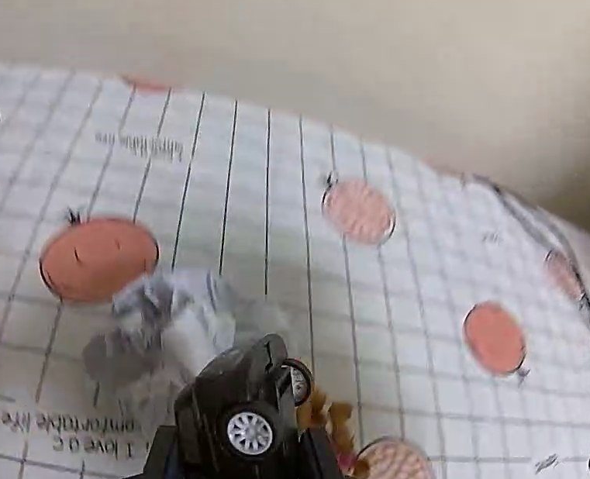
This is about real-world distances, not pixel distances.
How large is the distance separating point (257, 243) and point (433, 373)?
5.88 inches

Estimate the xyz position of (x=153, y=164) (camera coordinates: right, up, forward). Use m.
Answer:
(-0.101, 0.057, 0.337)

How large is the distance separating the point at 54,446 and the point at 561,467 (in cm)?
35.6

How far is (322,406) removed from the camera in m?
0.26

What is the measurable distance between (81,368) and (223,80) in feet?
1.06

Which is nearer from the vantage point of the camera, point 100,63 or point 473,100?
point 100,63

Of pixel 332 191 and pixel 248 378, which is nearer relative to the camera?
pixel 248 378

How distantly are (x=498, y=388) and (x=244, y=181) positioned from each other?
24.7cm

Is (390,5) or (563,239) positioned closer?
(390,5)

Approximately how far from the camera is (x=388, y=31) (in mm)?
441

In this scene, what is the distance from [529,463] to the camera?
292mm

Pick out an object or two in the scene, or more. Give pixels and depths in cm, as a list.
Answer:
- gridded tablecloth (433, 267): 37.9 cm
- black toy car (249, 475): 9.7 cm
- crumpled paper ball (174, 332): 19.0 cm

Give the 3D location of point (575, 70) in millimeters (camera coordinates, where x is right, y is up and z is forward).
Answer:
(329, 209, 464)

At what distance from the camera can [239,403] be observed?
0.325 feet

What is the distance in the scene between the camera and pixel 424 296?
13.91 inches

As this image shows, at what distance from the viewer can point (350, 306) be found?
31.8 centimetres

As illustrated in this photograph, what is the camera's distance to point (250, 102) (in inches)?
16.96

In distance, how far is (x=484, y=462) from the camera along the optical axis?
27.8 cm
